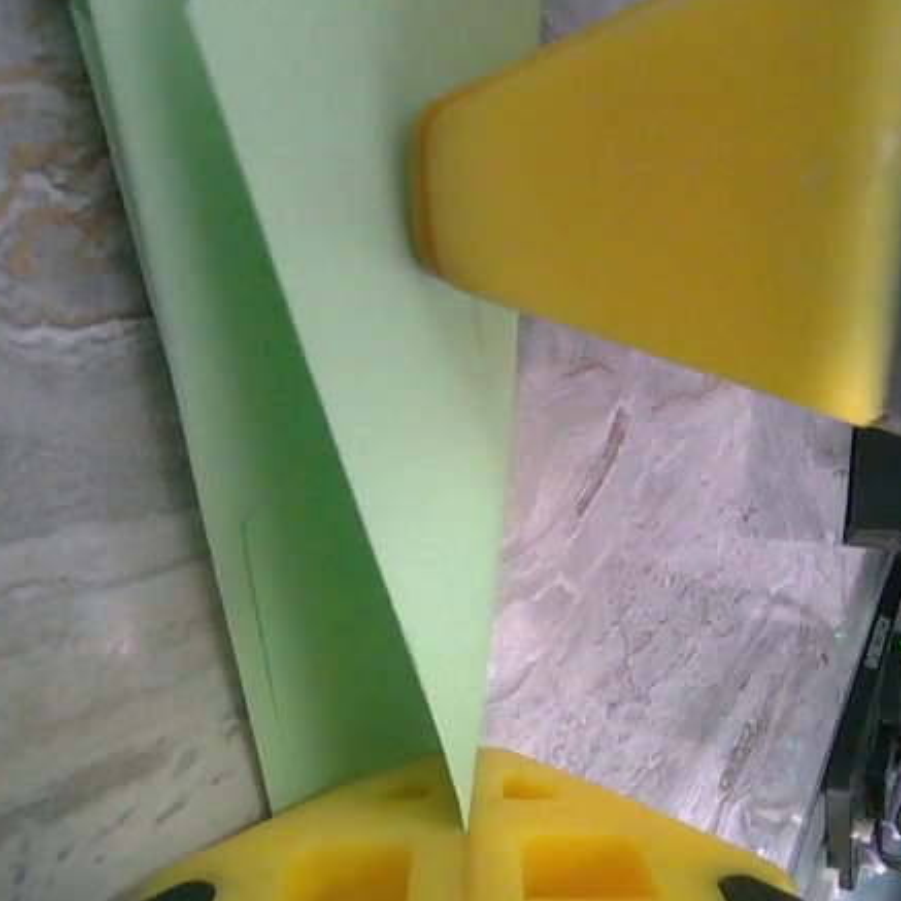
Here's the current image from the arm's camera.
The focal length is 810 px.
1. Compute the up-down displacement of the green paper near <343, 384> from the gripper's pointing axis in the end effector's frame.
Up: 5.0 cm.
2. Which way is the green paper near <343, 384>, left or right of the gripper jaws?
Left.
